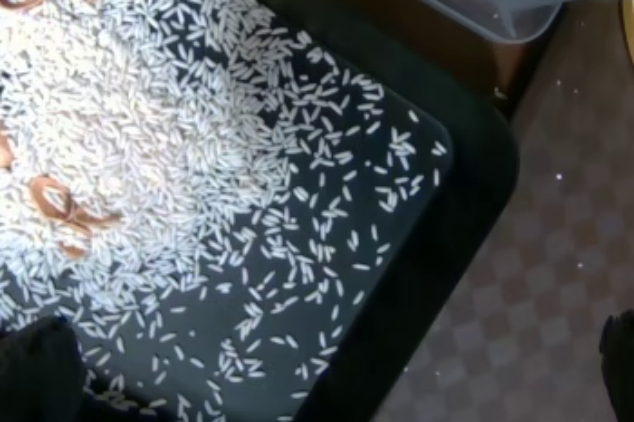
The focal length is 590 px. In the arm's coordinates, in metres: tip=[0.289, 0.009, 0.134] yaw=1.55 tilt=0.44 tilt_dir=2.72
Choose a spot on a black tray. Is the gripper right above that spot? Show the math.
Black tray: pixel (399, 310)
Where the gripper would land: (272, 203)
Error right in the picture ≈ 0.050 m
Error up in the picture ≈ -0.042 m
Picture right, in the arm's axes = (cos(yaw), sin(yaw)) = (cos(1.55), sin(1.55)) = (0.021, 1.000)
Picture up, in the arm's axes = (-sin(yaw), cos(yaw)) = (-1.000, 0.021)
Move = error right × picture right + error up × picture up = 0.050 × (0.021, 1.000) + (-0.042) × (-1.000, 0.021) = (0.043, 0.049) m
Goal = tip + move = (0.289, 0.009) + (0.043, 0.049) = (0.332, 0.058) m
Length of the move = √(0.043² + 0.049²) = 0.065 m
Lined up (within 0.02 m)? 0.065 ≥ 0.02, so no
